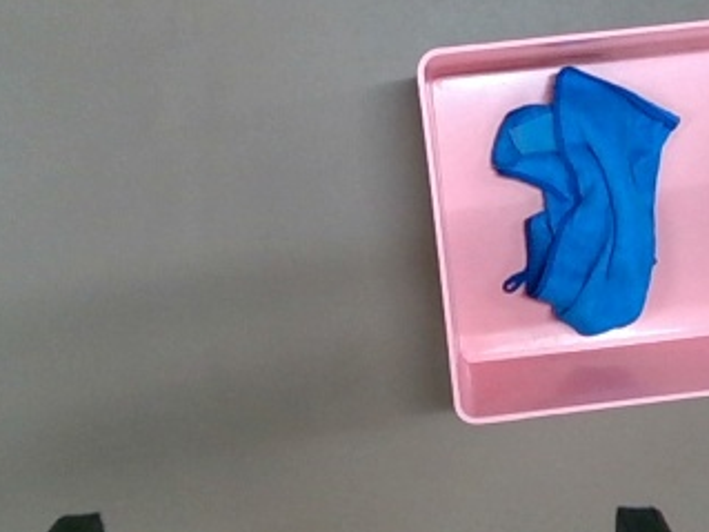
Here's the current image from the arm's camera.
> Need depth of the rag seen at (590, 196) from the camera.
59.5 cm
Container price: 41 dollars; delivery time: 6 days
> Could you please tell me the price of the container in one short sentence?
The container costs 41 dollars.
> In this photo, does the point at (70, 170) lie less than 30 cm from the point the shot was taken from? Reply YES or NO.
NO
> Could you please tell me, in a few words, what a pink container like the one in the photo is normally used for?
Holding or carrying items
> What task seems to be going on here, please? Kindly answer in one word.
Tidying
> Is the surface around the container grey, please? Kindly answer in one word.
Yes
